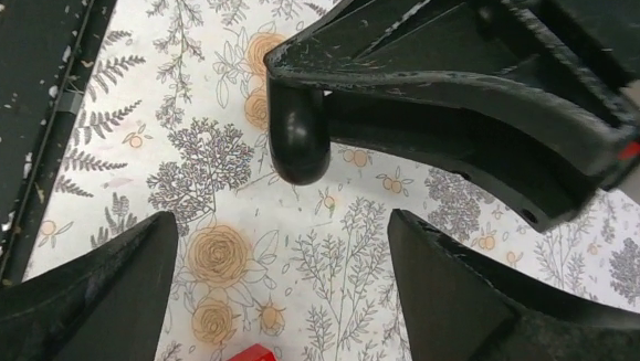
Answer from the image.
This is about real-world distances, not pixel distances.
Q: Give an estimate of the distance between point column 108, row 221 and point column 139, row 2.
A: 149 mm
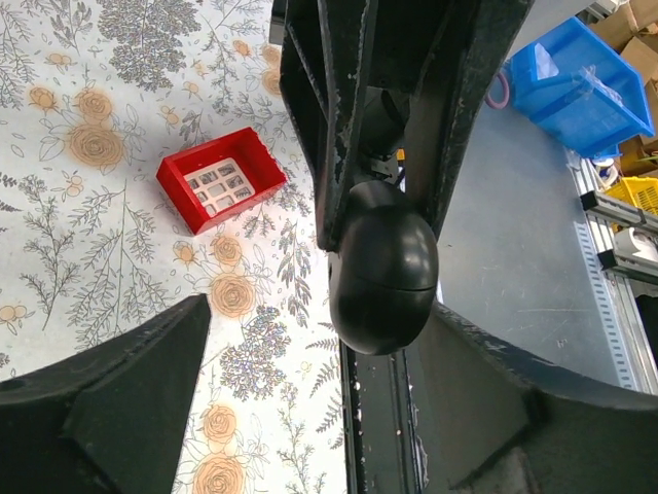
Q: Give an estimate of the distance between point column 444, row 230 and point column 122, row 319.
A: 389 mm
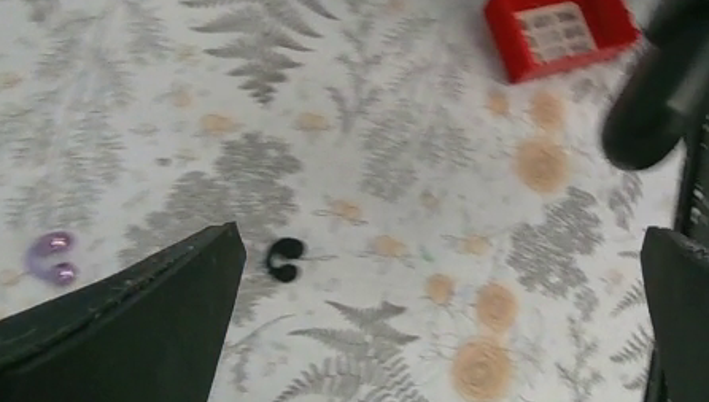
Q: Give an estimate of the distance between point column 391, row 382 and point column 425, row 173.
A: 134 mm
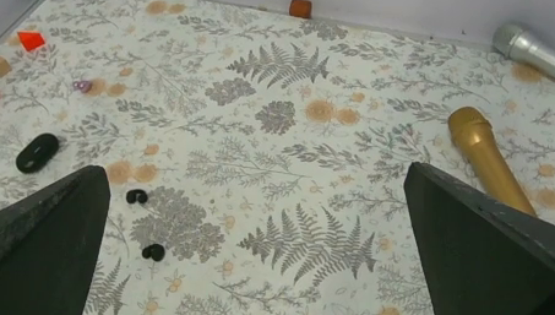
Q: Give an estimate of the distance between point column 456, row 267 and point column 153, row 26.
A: 855 mm
